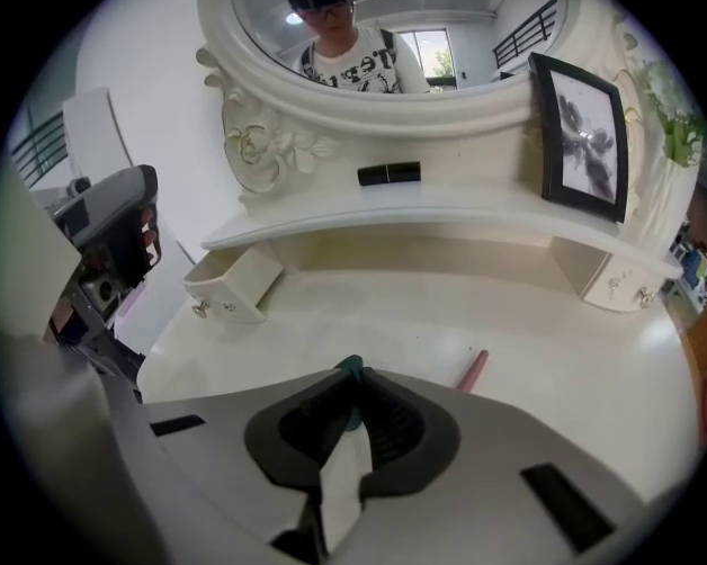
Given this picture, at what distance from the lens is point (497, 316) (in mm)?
138

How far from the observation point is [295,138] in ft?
0.652

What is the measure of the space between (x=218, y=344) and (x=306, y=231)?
19.8 centimetres

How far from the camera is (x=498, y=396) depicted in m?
0.093

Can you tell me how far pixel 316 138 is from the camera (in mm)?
194

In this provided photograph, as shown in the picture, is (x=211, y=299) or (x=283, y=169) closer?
(x=211, y=299)

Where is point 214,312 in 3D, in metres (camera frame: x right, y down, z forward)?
(-0.198, 0.043, 0.202)

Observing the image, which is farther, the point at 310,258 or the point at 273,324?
the point at 310,258

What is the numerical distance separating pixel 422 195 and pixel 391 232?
0.416ft

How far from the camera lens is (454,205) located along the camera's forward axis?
4.54 inches

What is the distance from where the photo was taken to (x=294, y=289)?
0.234m

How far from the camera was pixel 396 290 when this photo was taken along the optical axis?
19.2cm

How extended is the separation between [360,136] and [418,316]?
9.03 inches

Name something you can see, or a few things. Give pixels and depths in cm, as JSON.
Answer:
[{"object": "pink pencil", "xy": [472, 369], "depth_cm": 10.7}, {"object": "small drawer", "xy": [232, 284], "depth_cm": 16.3}]

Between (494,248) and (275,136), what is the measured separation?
368 mm

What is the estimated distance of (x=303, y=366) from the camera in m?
0.152

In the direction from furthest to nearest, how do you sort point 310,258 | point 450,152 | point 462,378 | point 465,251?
point 310,258 > point 465,251 > point 450,152 > point 462,378

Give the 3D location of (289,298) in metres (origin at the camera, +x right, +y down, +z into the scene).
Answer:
(-0.086, 0.022, 0.223)
